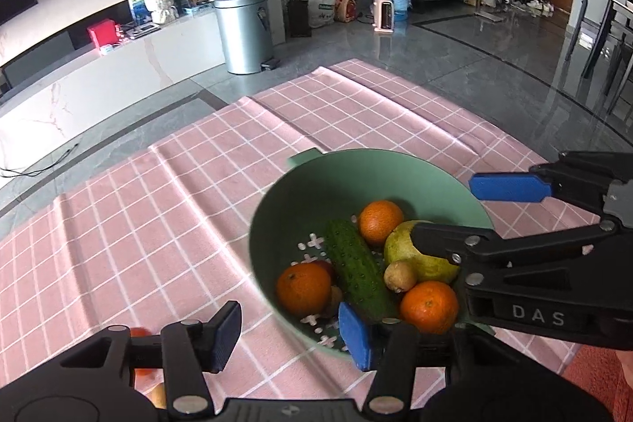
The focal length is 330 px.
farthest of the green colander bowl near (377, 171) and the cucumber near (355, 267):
The green colander bowl
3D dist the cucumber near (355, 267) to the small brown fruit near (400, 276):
4 cm
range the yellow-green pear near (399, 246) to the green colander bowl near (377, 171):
8 cm
